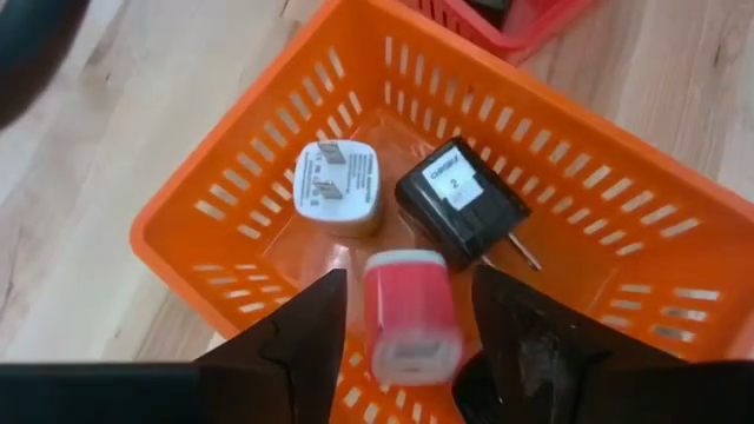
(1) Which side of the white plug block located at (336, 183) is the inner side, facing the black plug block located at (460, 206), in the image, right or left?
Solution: right
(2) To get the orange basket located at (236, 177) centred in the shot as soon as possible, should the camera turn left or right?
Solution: left
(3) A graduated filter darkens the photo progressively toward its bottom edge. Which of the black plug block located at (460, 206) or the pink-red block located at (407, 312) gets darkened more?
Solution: the pink-red block
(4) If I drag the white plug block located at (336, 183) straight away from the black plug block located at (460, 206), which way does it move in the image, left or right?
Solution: left
